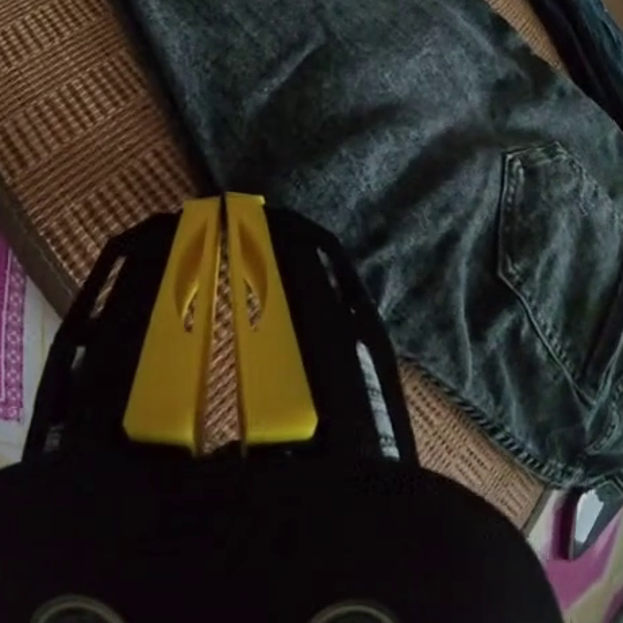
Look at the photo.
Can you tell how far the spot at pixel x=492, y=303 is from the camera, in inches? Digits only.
11.5

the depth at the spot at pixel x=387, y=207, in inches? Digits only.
10.1

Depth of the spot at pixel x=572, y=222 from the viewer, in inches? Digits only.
12.9

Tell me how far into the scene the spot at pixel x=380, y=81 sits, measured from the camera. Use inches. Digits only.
10.5

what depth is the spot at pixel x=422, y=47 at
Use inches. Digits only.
11.4

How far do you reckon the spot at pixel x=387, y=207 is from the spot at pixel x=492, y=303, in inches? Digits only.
4.6

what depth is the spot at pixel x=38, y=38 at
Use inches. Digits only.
7.0

